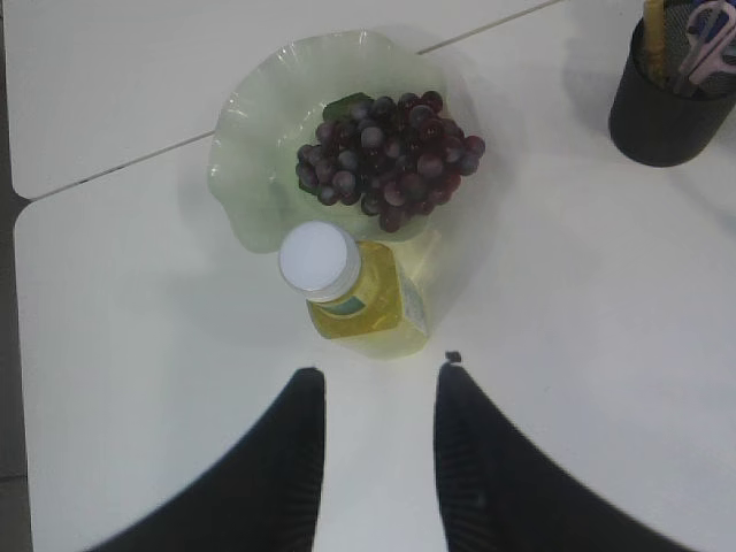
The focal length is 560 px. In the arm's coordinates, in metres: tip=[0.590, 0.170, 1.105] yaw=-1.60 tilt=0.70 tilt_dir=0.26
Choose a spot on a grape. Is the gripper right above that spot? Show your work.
Grape: at (430, 166)
Spot straight below the gripper: (474, 430)
Error right in the image ≈ -0.017 m
Error up in the image ≈ 0.180 m
Image right, in the arm's axes = (cos(yaw), sin(yaw)) = (cos(-1.60), sin(-1.60)) = (-0.029, -1.000)
Image up, in the arm's axes = (-sin(yaw), cos(yaw)) = (1.000, -0.029)
Move = error right × image right + error up × image up = -0.017 × (-0.029, -1.000) + 0.180 × (1.000, -0.029) = (0.180, 0.012) m
Goal = tip + move = (0.590, 0.170) + (0.180, 0.012) = (0.770, 0.182) m
Distance to move = √(0.180² + 0.012²) = 0.180 m
Lined up (within 0.02 m)? 0.180 ≥ 0.02, so no
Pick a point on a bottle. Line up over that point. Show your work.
Bottle: at (363, 304)
Spot straight below the gripper: (474, 430)
Error right in the image ≈ -0.052 m
Error up in the image ≈ 0.070 m
Image right, in the arm's axes = (cos(yaw), sin(yaw)) = (cos(-1.60), sin(-1.60)) = (-0.029, -1.000)
Image up, in the arm's axes = (-sin(yaw), cos(yaw)) = (1.000, -0.029)
Move = error right × image right + error up × image up = -0.052 × (-0.029, -1.000) + 0.070 × (1.000, -0.029) = (0.072, 0.050) m
Goal = tip + move = (0.590, 0.170) + (0.072, 0.050) = (0.662, 0.220) m
Distance to move = √(0.072² + 0.050²) = 0.088 m
Already lined up (within 0.02 m)? 0.088 ≥ 0.02, so no
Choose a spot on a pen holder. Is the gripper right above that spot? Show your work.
Pen holder: at (660, 129)
Spot straight below the gripper: (474, 430)
Error right in the image ≈ 0.144 m
Error up in the image ≈ 0.211 m
Image right, in the arm's axes = (cos(yaw), sin(yaw)) = (cos(-1.60), sin(-1.60)) = (-0.029, -1.000)
Image up, in the arm's axes = (-sin(yaw), cos(yaw)) = (1.000, -0.029)
Move = error right × image right + error up × image up = 0.144 × (-0.029, -1.000) + 0.211 × (1.000, -0.029) = (0.207, -0.150) m
Goal = tip + move = (0.590, 0.170) + (0.207, -0.150) = (0.797, 0.020) m
Distance to move = √(0.207² + (-0.150)²) = 0.256 m
Lined up (within 0.02 m)? 0.256 ≥ 0.02, so no
